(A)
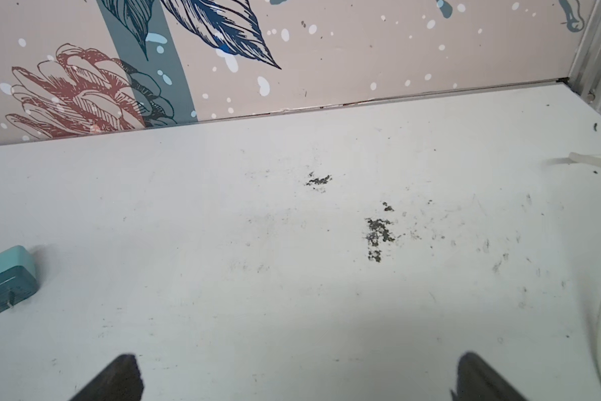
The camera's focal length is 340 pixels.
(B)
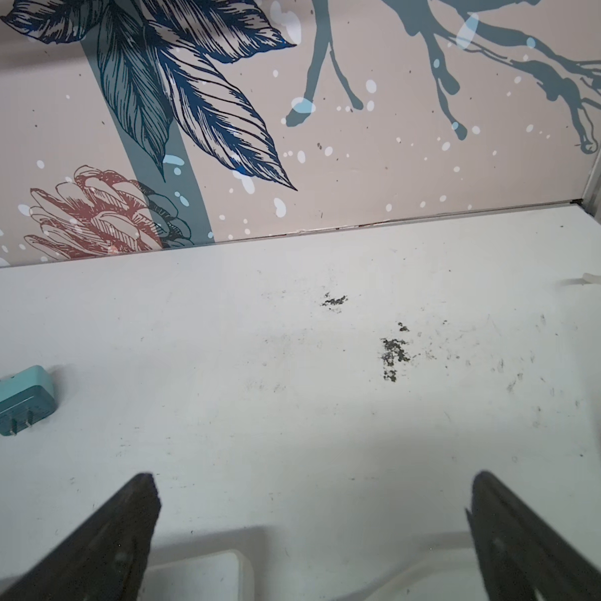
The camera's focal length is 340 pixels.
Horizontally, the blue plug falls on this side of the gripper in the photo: left
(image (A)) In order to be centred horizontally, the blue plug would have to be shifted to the right.
